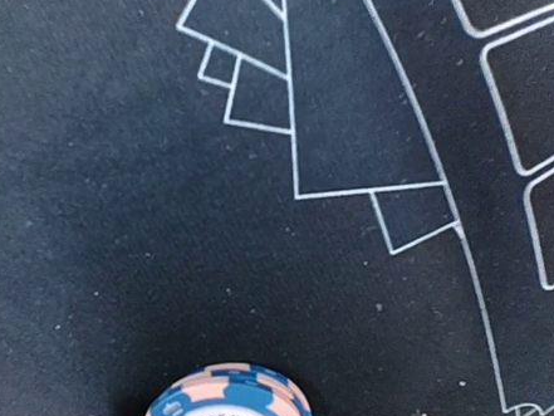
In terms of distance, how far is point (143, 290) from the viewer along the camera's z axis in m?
0.089

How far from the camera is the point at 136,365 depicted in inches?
3.64

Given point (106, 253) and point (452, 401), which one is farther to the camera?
point (452, 401)

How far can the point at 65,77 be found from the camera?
0.253ft

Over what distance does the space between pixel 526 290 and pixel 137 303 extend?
0.100 metres

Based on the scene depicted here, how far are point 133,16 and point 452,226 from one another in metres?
0.083

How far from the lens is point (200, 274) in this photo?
89mm

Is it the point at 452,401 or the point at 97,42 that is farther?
the point at 452,401

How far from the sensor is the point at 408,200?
0.091 meters

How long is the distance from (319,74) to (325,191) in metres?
0.024

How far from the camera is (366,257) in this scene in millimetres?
93

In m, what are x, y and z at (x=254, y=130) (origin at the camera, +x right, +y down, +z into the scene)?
(-0.004, -0.016, 0.084)

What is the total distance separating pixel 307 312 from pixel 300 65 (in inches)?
2.09

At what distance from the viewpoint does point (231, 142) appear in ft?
0.276

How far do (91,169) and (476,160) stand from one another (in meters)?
0.085

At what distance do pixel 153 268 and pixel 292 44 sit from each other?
0.179ft

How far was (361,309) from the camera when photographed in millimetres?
96

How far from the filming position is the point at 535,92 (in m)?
0.089

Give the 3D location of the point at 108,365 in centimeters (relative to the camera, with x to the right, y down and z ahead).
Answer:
(-4.0, 3.8, 9.2)

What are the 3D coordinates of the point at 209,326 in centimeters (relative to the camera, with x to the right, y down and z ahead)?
(-1.5, 2.6, 9.2)
